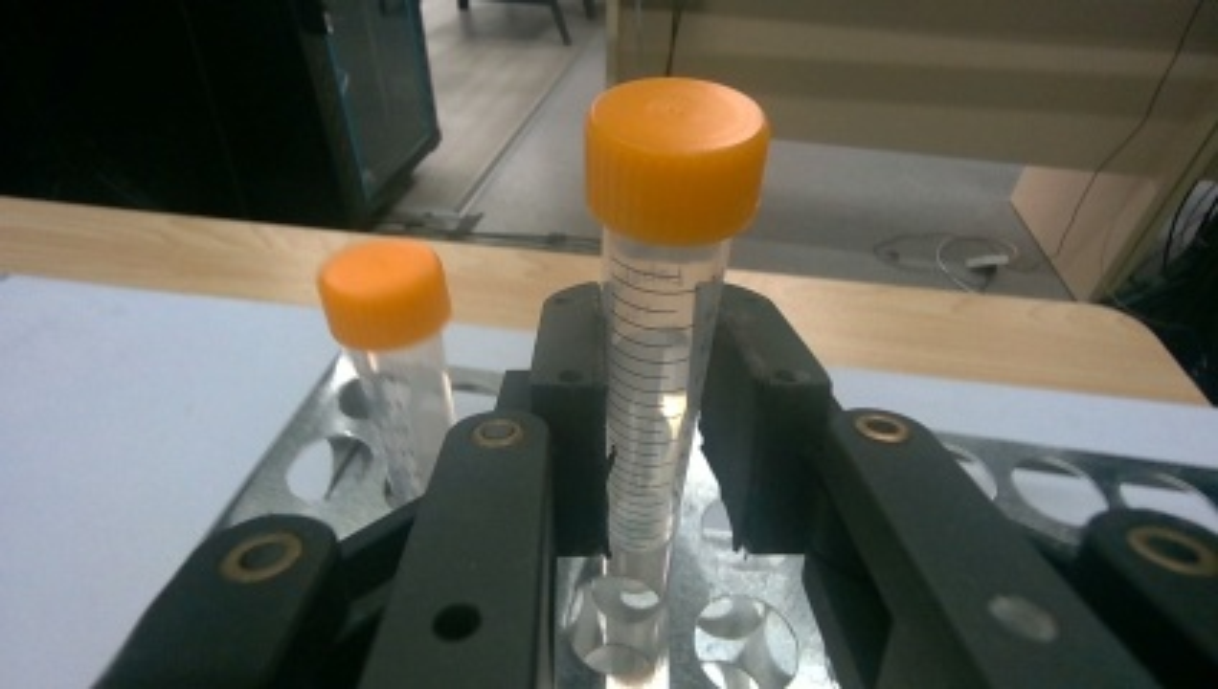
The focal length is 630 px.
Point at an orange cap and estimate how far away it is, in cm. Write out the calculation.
Location: (673, 130)
Endpoints: (587, 162), (762, 162)
Size in the image = 762 - 587 = 175 px
Actual size: about 1.8 cm
Depth = focal length * actual size / size in the image = 630 * 1.8 / 175 = 6.5 cm
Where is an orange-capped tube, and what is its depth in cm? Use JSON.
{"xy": [383, 288], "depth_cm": 10.3}
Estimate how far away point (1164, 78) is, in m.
1.112
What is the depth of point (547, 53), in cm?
301.5
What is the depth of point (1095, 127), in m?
1.182
